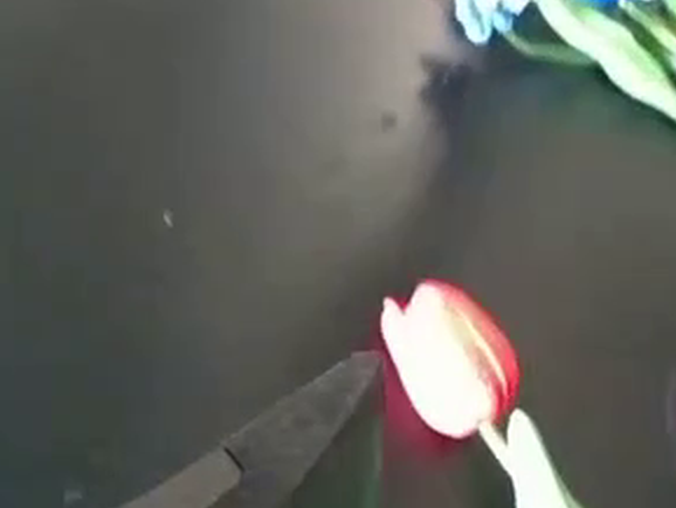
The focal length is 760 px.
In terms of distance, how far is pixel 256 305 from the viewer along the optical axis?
0.244 meters

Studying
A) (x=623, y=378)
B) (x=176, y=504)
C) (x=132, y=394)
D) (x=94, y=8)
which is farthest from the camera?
(x=94, y=8)

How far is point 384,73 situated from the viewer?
30.1 cm

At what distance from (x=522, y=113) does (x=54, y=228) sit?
178mm

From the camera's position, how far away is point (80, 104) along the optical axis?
266 millimetres

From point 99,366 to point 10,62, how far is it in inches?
4.36

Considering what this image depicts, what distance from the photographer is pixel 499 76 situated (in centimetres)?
31.4

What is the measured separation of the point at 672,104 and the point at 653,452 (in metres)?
0.158

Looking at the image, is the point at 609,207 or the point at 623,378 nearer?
the point at 623,378

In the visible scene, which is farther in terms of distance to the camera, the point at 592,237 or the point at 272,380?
the point at 592,237

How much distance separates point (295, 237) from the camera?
0.846 ft

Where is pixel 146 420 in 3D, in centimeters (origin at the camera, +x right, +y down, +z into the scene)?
(-5.2, 4.6, 22.2)

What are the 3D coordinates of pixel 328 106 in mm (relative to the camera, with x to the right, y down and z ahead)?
(-2, -55, 287)

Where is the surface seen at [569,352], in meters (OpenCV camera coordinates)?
(0.081, 0.035, 0.257)

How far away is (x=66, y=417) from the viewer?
0.218 meters

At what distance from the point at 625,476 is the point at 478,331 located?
7.6 centimetres

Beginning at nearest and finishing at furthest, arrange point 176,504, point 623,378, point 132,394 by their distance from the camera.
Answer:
point 176,504 < point 132,394 < point 623,378

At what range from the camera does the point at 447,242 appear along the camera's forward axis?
0.883 feet

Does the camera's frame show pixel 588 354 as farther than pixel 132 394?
Yes

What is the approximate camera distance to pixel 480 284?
263 mm

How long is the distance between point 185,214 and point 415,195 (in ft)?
0.260

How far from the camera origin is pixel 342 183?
272 millimetres

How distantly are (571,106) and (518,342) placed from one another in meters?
0.118
